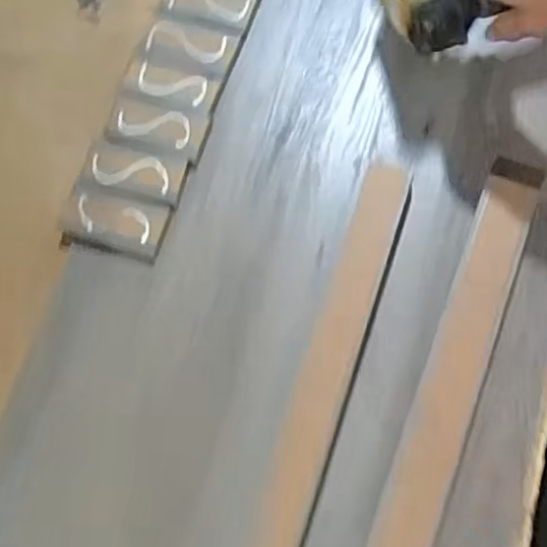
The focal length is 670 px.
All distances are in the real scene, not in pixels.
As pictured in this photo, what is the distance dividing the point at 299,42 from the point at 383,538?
1.326 ft

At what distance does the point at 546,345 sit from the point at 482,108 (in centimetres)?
20.7

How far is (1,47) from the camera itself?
595 millimetres

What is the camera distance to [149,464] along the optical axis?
1.904 ft

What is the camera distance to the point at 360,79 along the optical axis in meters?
0.562

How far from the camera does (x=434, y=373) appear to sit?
46.1 centimetres

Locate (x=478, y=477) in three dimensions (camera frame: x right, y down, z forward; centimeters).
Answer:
(14.0, 14.0, 44.3)

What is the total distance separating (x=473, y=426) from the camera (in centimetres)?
45.0

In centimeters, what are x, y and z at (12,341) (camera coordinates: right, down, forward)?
(-22.6, 6.0, 60.2)

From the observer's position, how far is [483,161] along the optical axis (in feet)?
1.710

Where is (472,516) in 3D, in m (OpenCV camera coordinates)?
(0.135, 0.164, 0.438)

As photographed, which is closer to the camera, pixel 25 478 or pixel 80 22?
pixel 25 478

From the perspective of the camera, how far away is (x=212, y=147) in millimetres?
550

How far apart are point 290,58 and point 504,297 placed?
0.272 m

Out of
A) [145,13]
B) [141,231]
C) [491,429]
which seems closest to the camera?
[491,429]

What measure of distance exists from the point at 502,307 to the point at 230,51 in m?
0.310

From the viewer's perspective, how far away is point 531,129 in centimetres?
53.4

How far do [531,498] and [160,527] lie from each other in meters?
0.298

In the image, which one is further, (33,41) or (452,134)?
(33,41)

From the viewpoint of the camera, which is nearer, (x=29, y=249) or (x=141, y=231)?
(x=141, y=231)

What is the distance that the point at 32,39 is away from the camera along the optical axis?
0.602m

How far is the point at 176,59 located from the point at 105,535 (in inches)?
15.59

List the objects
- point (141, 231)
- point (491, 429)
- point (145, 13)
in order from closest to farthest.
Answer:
point (491, 429), point (141, 231), point (145, 13)
